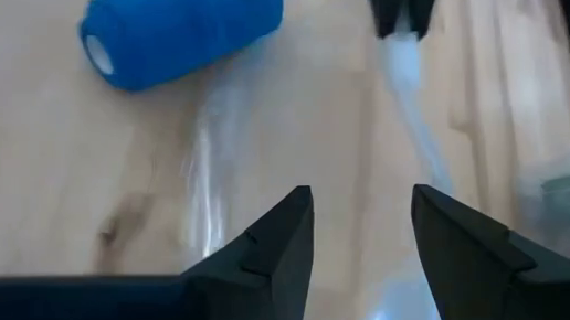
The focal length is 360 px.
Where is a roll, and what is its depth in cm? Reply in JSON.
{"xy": [161, 28], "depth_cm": 16.1}
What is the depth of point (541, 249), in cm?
6.6
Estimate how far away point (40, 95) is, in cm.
16.7
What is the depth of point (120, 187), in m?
0.171
